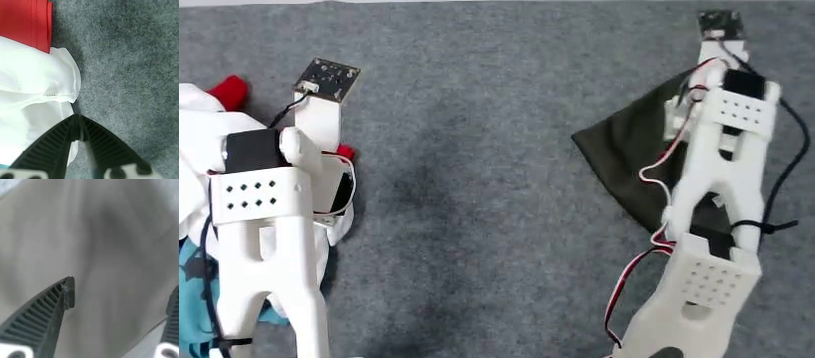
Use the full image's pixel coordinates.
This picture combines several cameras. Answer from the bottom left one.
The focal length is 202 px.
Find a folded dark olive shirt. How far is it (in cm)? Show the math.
Pixel: (88, 218)
Edge pixels: (23, 180), (139, 341)
Size in pixels = √((139 − 23)² + (341 − 180)²) = 198 px
Real size ≈ 17.2 cm
Depth = focal length × real size / size in pixels = 202 × 17.2 / 198 = 17.5 cm
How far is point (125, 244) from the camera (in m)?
0.17
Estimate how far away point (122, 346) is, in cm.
18.5
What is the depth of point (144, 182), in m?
0.17
